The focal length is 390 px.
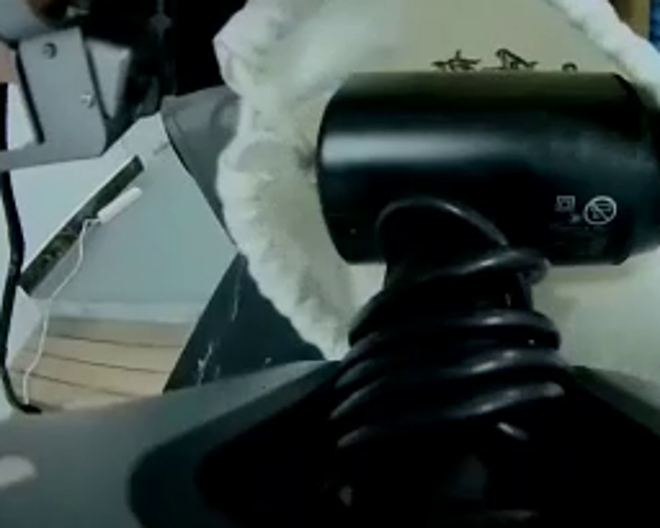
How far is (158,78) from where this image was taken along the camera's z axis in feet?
0.494

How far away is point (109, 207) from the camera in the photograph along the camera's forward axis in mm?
1897

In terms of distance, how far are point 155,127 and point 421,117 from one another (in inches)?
95.23

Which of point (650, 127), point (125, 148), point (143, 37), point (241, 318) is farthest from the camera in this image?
point (125, 148)

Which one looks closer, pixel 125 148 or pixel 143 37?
pixel 143 37

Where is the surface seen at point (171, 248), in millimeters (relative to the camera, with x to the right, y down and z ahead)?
(-595, -44, 1511)

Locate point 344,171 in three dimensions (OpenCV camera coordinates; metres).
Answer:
(0.004, -0.027, 0.115)

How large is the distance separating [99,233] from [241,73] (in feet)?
6.587

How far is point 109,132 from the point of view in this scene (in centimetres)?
14.0

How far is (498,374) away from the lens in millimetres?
83

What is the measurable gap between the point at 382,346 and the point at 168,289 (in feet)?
4.521

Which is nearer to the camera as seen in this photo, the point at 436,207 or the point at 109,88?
the point at 436,207

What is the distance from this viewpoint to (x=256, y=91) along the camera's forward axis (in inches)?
4.97

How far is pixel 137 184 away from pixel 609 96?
227.1 cm

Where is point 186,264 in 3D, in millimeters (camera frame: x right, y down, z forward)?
(-495, 9, 1404)

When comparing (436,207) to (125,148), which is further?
(125,148)

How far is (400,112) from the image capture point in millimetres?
107

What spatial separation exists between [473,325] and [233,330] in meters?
0.160

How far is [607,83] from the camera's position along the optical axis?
0.286 ft

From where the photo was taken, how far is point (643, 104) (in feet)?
0.270

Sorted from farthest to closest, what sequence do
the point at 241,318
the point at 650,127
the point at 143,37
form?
the point at 241,318
the point at 143,37
the point at 650,127

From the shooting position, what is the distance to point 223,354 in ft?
0.695

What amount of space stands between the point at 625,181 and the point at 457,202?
51mm
